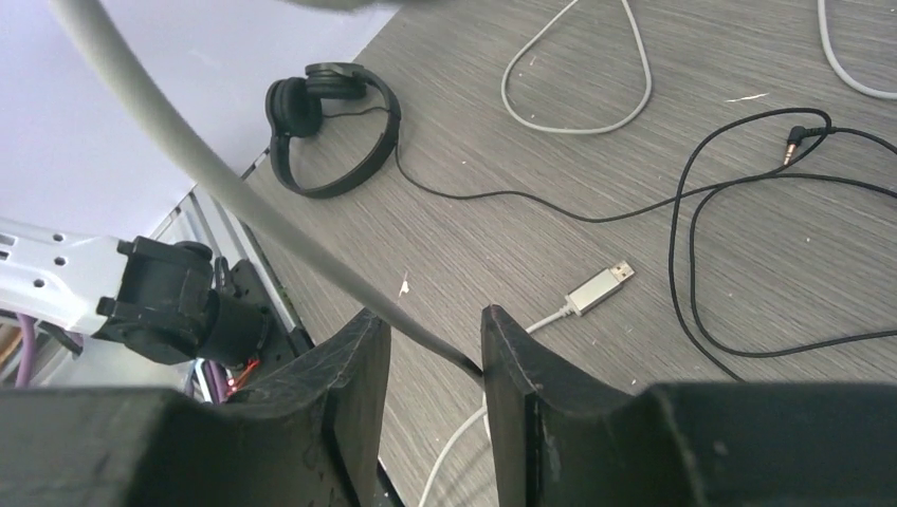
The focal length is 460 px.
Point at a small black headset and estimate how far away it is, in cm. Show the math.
Pixel: (334, 79)
Edge pixels: (333, 63), (333, 196)
Apparent size = 196 − 63 = 133 px
Actual size ≈ 14.7 cm
Depth = focal length × actual size ÷ apparent size = 460 × 14.7 ÷ 133 = 50.8 cm
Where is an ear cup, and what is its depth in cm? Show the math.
Pixel: (297, 108)
Edge pixels: (293, 78), (301, 136)
Apparent size = √((301 − 293)² + (136 − 78)²) = 59 px
Actual size ≈ 6.3 cm
Depth = focal length × actual size ÷ apparent size = 460 × 6.3 ÷ 59 = 49.1 cm
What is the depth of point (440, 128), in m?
0.46
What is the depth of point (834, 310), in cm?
24.7
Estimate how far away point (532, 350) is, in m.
0.10
